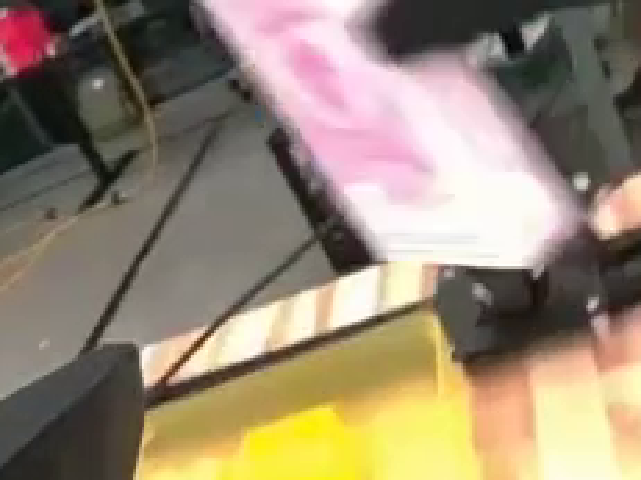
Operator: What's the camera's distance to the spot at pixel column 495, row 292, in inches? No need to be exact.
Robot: 26 inches or so.
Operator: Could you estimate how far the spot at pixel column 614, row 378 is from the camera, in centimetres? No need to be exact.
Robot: Somewhere near 57 centimetres.
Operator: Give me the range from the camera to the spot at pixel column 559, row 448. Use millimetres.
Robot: Roughly 544 millimetres from the viewpoint.
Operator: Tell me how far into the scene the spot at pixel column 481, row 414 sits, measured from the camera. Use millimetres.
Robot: It's 605 millimetres away.
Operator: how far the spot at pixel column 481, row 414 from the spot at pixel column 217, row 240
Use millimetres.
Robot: About 2849 millimetres apart.
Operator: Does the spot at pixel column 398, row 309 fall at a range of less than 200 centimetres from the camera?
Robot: yep
